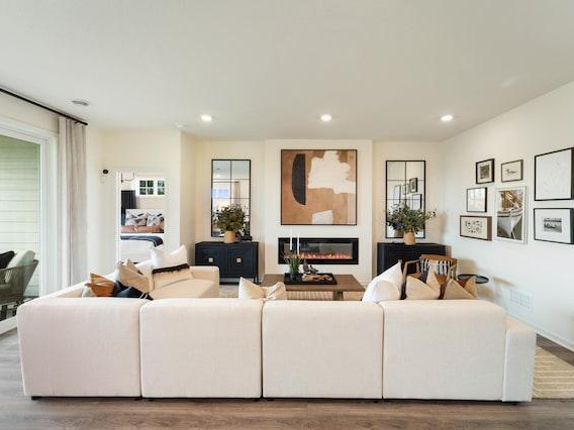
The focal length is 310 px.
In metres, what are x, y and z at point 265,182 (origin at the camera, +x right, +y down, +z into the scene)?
(-0.39, -0.59, 5.55)

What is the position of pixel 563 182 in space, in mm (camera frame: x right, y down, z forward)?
(2781, -331, 3059)

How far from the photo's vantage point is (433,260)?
4499 mm

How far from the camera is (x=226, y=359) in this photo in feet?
6.77

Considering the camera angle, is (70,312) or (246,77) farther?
(246,77)

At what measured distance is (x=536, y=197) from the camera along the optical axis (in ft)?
11.2

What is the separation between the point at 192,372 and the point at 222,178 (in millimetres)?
4176

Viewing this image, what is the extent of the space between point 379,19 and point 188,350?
2.54 metres

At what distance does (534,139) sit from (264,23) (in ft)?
10.9

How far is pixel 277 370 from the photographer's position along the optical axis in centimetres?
207

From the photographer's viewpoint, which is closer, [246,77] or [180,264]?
[246,77]

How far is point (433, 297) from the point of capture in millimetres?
2209

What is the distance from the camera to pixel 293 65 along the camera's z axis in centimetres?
269

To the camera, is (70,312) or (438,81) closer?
(70,312)

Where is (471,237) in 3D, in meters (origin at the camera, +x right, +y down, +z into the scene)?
(2.83, 0.35, 4.69)

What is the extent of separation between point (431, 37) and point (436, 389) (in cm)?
247

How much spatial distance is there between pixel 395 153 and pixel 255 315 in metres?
4.67

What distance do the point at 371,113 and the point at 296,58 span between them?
1.79 meters

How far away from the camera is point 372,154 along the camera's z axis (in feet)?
18.3

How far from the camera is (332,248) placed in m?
5.59

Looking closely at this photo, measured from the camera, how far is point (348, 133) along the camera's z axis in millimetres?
5077

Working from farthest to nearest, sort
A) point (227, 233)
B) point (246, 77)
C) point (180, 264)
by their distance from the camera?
point (227, 233), point (180, 264), point (246, 77)

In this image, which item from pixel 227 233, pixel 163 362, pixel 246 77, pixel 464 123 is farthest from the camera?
pixel 227 233
